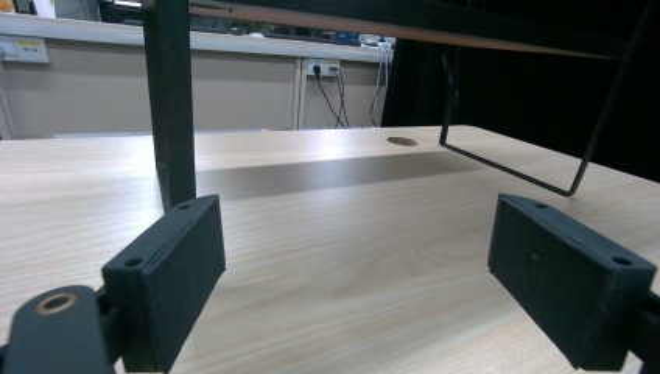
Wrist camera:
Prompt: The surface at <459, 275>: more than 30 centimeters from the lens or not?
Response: No.

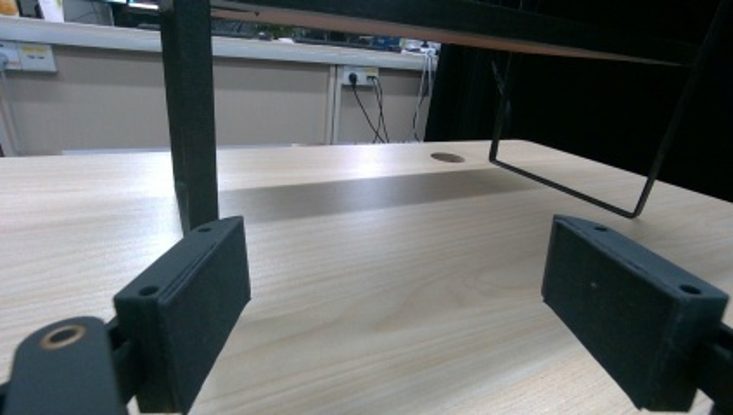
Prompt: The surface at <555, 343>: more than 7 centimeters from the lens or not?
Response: Yes.

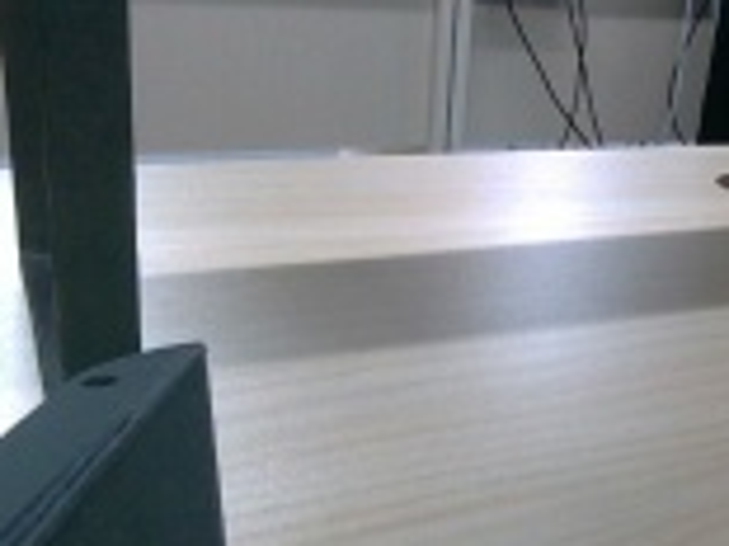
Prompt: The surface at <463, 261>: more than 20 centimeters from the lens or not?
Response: Yes.

